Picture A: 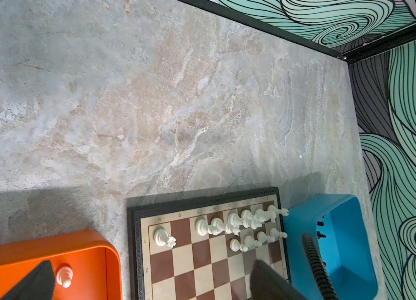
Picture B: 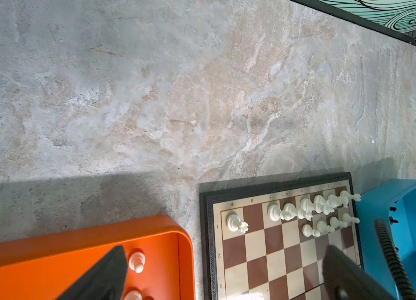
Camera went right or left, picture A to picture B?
left
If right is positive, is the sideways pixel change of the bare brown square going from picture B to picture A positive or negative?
negative
